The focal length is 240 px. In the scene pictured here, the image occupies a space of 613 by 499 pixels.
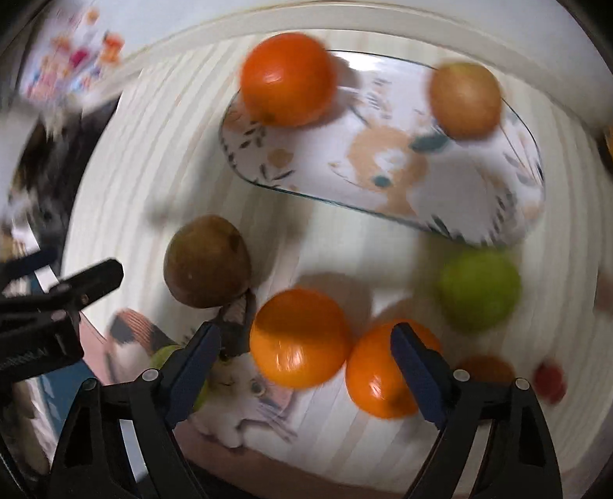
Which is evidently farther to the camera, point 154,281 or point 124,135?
point 124,135

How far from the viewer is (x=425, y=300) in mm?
153

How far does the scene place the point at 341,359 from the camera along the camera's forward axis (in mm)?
129

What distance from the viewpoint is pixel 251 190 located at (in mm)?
196

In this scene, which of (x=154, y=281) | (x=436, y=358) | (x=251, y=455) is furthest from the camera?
(x=154, y=281)

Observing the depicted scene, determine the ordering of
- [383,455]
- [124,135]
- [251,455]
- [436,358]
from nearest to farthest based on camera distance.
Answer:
[436,358] → [383,455] → [251,455] → [124,135]

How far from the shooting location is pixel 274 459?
0.519 ft

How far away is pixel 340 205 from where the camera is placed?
147 mm

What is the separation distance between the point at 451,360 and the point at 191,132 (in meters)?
0.331

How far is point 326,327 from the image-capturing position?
12.5 cm

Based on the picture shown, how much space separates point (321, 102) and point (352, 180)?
61 mm

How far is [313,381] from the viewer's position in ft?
0.403

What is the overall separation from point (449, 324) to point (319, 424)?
0.127m

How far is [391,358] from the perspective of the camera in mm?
116

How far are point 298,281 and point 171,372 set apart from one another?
118 millimetres

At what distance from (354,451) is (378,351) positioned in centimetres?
11.3

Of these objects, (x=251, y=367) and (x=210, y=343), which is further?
(x=251, y=367)

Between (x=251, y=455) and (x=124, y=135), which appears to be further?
(x=124, y=135)

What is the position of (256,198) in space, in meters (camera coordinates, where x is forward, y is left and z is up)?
(0.194, 0.041, 0.043)

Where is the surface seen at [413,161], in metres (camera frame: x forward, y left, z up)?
(0.161, -0.081, 0.067)

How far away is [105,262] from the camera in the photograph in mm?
101

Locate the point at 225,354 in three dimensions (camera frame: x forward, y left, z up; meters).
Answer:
(0.182, 0.069, -0.088)

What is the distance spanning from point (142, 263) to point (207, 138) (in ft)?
0.497
